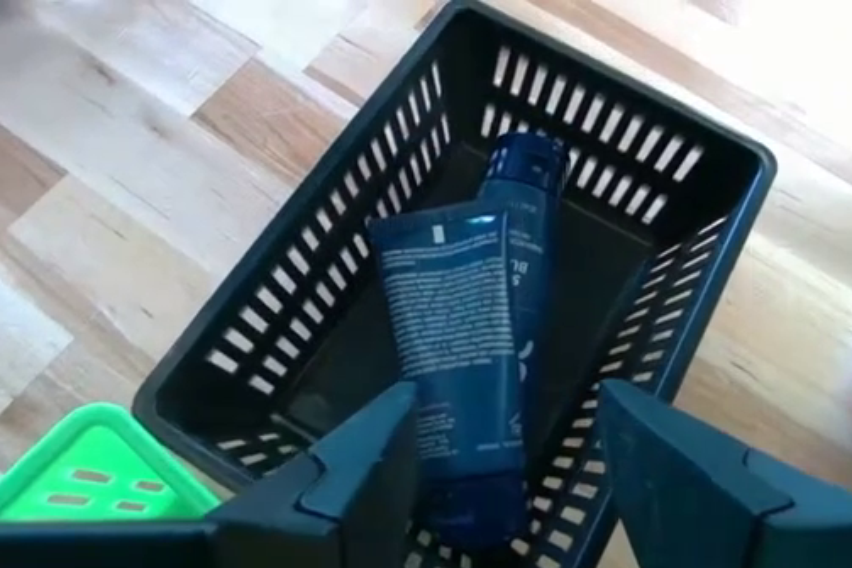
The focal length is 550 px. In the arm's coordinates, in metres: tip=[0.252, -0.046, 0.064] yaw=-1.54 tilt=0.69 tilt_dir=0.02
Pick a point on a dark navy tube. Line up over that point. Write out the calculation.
Dark navy tube: at (463, 367)
Spot straight below the gripper: (501, 424)
Gap right in the image ≈ -0.012 m
Gap up in the image ≈ 0.016 m
Image right, in the arm's axes = (cos(yaw), sin(yaw)) = (cos(-1.54), sin(-1.54)) = (0.031, -1.000)
Image up, in the arm's axes = (-sin(yaw), cos(yaw)) = (1.000, 0.031)
Move = gap right × image right + gap up × image up = -0.012 × (0.031, -1.000) + 0.016 × (1.000, 0.031) = (0.016, 0.012) m
Goal = tip + move = (0.252, -0.046) + (0.016, 0.012) = (0.268, -0.034) m
Distance to move = √(0.016² + 0.012²) = 0.02000 m
Lined up before the move (within 0.02 m)? 0.02000 ≥ 0.02, so no
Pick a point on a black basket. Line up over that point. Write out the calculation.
Black basket: at (234, 346)
Spot straight below the gripper: (501, 424)
Gap right in the image ≈ -0.072 m
Gap up in the image ≈ 0.019 m
Image right, in the arm's axes = (cos(yaw), sin(yaw)) = (cos(-1.54), sin(-1.54)) = (0.031, -1.000)
Image up, in the arm's axes = (-sin(yaw), cos(yaw)) = (1.000, 0.031)
Move = gap right × image right + gap up × image up = -0.072 × (0.031, -1.000) + 0.019 × (1.000, 0.031) = (0.017, 0.073) m
Goal = tip + move = (0.252, -0.046) + (0.017, 0.073) = (0.269, 0.027) m
Distance to move = √(0.017² + 0.073²) = 0.075 m
Lined up before the move (within 0.02 m)? 0.075 ≥ 0.02, so no
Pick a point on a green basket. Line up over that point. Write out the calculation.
Green basket: at (82, 467)
Spot straight below the gripper: (501, 424)
Gap right in the image ≈ -0.101 m
Gap up in the image ≈ -0.013 m
Image right, in the arm's axes = (cos(yaw), sin(yaw)) = (cos(-1.54), sin(-1.54)) = (0.031, -1.000)
Image up, in the arm's axes = (-sin(yaw), cos(yaw)) = (1.000, 0.031)
Move = gap right × image right + gap up × image up = -0.101 × (0.031, -1.000) + (-0.013) × (1.000, 0.031) = (-0.016, 0.101) m
Goal = tip + move = (0.252, -0.046) + (-0.016, 0.101) = (0.236, 0.055) m
Distance to move = √((-0.016)² + 0.101²) = 0.102 m
Lined up before the move (within 0.02 m)? 0.102 ≥ 0.02, so no
